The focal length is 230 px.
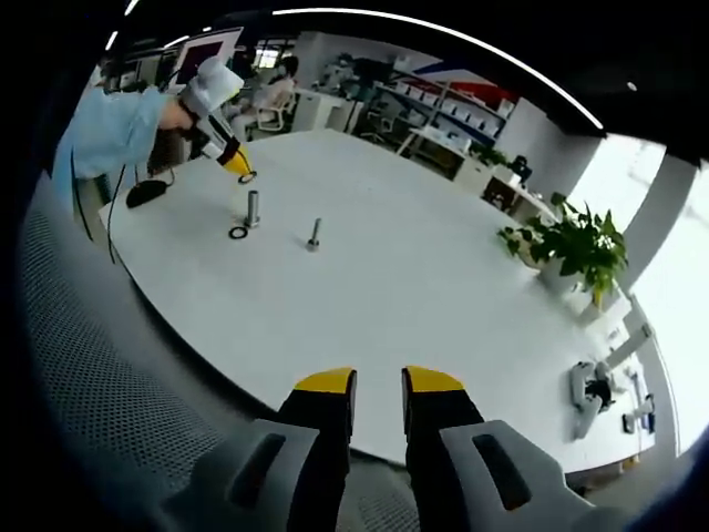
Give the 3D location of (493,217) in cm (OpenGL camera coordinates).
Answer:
(56.2, 20.6, -94.7)

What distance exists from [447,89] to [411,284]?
227.08 inches

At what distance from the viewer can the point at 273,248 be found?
0.361m

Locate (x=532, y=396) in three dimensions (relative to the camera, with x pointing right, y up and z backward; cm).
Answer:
(29.9, -24.7, -30.0)

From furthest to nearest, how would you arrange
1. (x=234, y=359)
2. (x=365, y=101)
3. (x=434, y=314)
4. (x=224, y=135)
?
(x=365, y=101), (x=434, y=314), (x=224, y=135), (x=234, y=359)

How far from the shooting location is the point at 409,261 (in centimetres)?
46.3

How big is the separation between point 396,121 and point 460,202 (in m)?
4.717

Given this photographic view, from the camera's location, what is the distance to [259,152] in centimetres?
63.3

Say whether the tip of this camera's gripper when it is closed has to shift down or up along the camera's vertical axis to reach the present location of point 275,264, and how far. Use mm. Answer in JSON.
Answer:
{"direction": "up", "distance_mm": 53}

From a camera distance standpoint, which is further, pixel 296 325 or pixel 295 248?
pixel 295 248

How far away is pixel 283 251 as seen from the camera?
14.36 inches

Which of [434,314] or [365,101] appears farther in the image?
[365,101]

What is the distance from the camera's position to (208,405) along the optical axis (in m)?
0.168

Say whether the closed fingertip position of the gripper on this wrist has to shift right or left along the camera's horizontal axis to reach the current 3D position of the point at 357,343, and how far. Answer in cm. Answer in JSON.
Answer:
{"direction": "left", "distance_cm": 2.9}

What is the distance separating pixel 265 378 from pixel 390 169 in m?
0.868

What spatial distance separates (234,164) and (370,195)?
40.1 centimetres

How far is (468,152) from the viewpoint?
9.865 ft

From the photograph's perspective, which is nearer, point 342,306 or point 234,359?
point 234,359

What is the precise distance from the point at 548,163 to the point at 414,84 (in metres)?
3.700

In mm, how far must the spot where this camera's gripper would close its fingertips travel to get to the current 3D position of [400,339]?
200

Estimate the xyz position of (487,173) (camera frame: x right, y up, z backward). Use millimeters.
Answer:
(1535, 1171, -2613)

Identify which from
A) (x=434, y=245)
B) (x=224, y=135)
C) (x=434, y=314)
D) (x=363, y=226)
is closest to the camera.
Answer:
(x=224, y=135)

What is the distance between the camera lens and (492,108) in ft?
13.038

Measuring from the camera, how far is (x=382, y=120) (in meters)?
4.447

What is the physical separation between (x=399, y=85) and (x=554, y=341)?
596.2cm

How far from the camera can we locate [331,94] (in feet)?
12.438

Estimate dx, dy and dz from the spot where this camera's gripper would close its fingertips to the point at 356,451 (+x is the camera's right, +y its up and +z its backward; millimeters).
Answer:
(-27, -146, -60)
